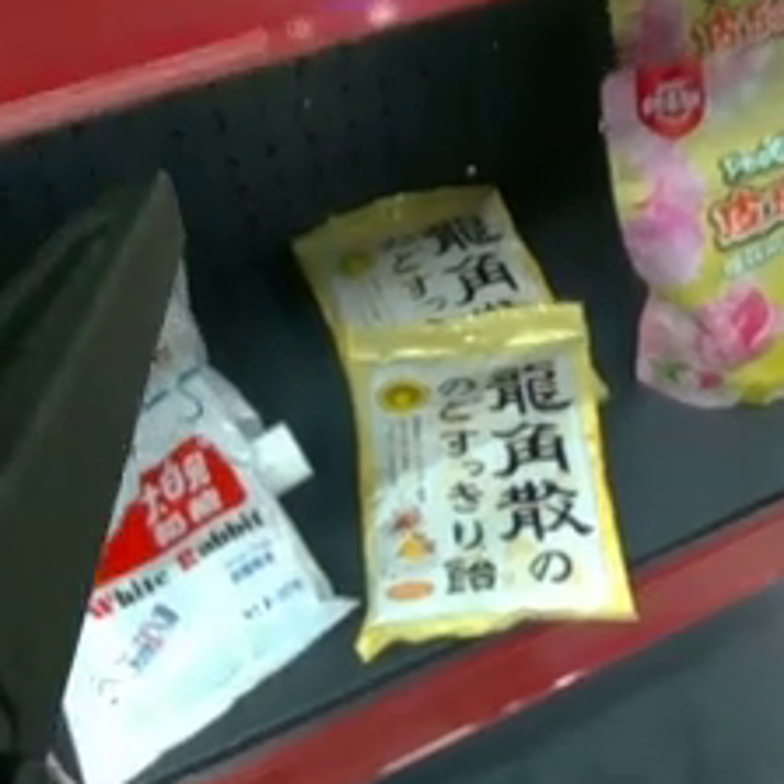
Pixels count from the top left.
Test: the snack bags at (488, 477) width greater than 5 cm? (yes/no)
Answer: Yes.
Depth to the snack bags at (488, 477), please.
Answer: 58.3 cm.
